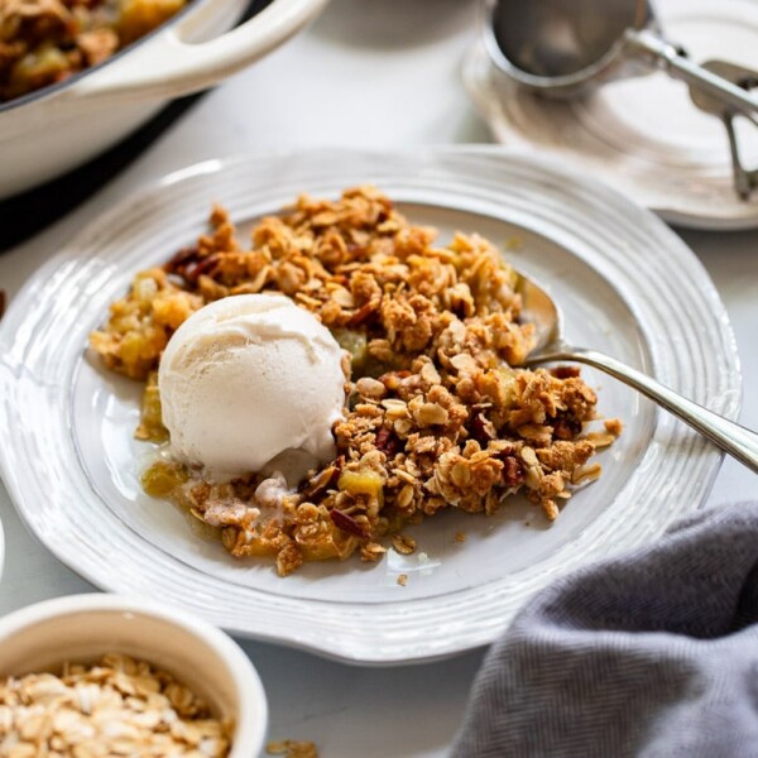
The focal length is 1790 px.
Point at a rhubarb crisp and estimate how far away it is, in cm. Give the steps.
Location: (394, 380)
Opposite edges: (114, 305), (610, 441)
Size in pixels = sqrt((610 - 114)**2 + (441 - 305)**2) = 514 px
Real size ~ 15.4 cm
Depth = focal length * real size / size in pixels = 1790 * 15.4 / 514 = 53.6 cm
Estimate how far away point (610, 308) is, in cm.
57.7
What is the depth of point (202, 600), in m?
0.491
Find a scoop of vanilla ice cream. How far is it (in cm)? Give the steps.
Location: (252, 385)
Opposite edges: (163, 416), (341, 356)
Size in pixels = sqrt((341 - 163)**2 + (416 - 356)**2) = 188 px
Real size ~ 5.5 cm
Depth = focal length * real size / size in pixels = 1790 * 5.5 / 188 = 52.4 cm
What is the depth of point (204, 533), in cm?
51.6
